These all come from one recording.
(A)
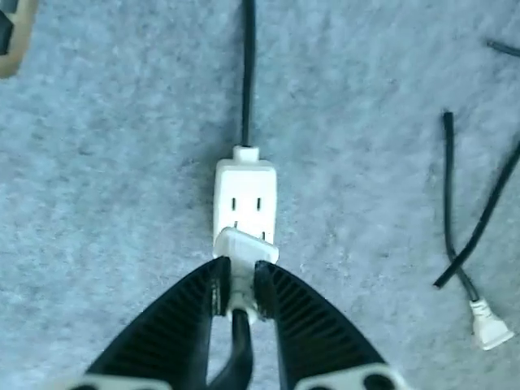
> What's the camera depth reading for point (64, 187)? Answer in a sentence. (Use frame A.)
The camera's distance to point (64, 187) comes out to 0.173 m.
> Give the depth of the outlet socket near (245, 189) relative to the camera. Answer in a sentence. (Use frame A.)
Seen from the camera, the outlet socket near (245, 189) lies at a depth of 0.172 m.
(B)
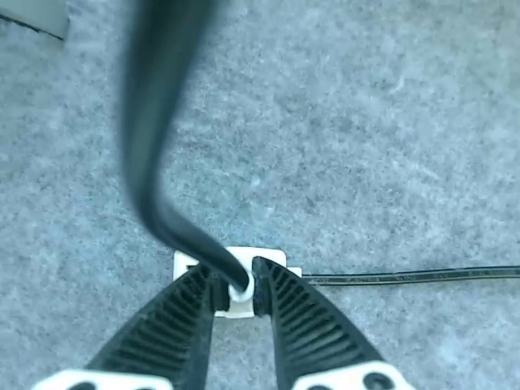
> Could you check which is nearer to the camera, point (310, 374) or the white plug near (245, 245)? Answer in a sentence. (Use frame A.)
Weighing point (310, 374) against the white plug near (245, 245) for camera distance, the nearer is point (310, 374).
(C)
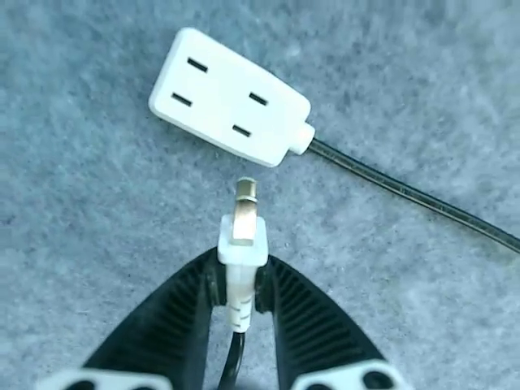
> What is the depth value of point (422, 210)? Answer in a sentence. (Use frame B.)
Measured from the camera, point (422, 210) is 0.171 m away.
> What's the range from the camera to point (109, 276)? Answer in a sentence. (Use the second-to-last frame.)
Along the camera's viewing axis, point (109, 276) is 0.180 m out.
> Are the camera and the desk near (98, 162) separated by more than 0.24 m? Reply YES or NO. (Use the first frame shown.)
NO.
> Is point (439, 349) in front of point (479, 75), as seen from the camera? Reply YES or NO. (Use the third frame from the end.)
NO.
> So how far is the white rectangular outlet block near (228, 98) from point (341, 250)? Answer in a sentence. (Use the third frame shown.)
The real-world distance between the white rectangular outlet block near (228, 98) and point (341, 250) is approximately 0.083 m.
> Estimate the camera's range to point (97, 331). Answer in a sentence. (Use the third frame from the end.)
Along the camera's viewing axis, point (97, 331) is 0.202 m out.
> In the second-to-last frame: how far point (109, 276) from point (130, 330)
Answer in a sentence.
The 3D distance between point (109, 276) and point (130, 330) comes to 0.103 m.
